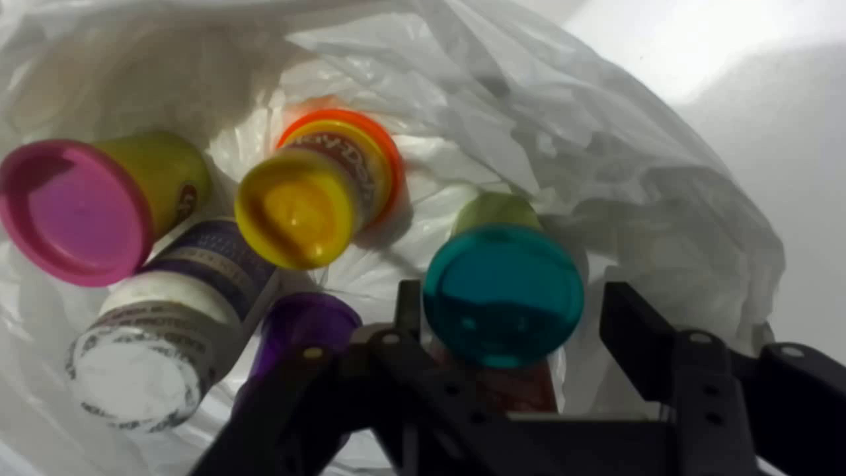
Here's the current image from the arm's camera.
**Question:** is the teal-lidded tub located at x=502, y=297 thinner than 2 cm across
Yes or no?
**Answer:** no

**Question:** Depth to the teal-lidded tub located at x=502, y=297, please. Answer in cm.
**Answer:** 15.0 cm

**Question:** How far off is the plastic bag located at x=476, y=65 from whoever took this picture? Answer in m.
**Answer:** 0.132 m

